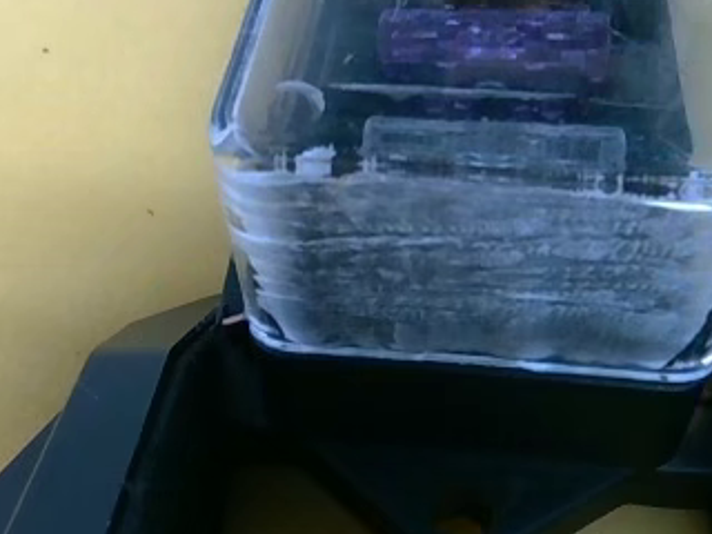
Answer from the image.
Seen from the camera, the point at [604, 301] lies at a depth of 0.065 m.
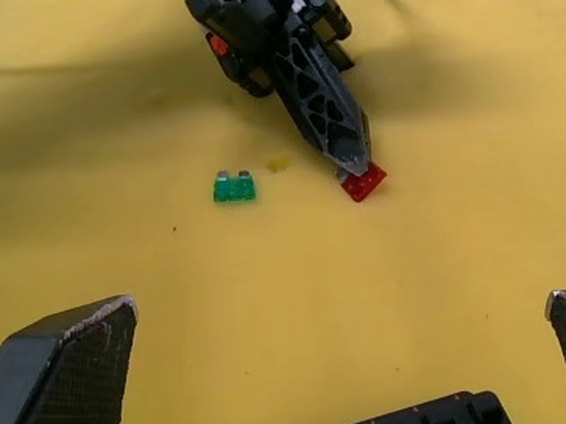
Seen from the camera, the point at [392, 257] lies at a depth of 0.252 m.
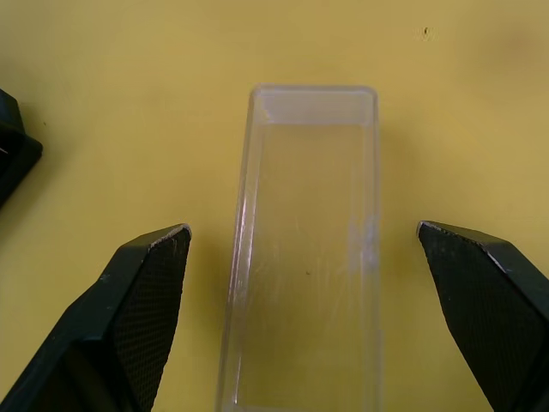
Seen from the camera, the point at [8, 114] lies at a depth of 0.116 m.
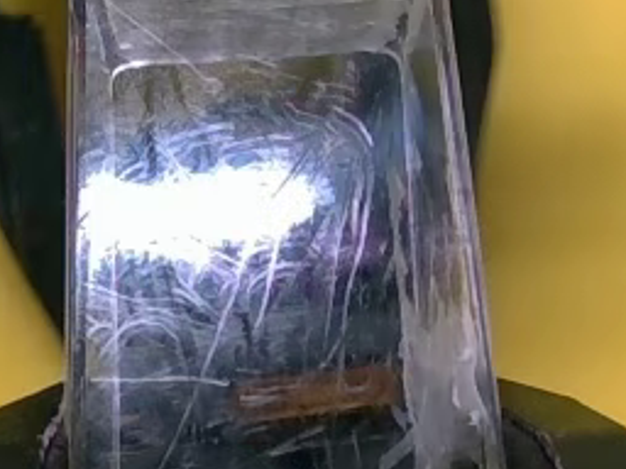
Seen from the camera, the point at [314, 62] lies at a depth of 0.097 m.
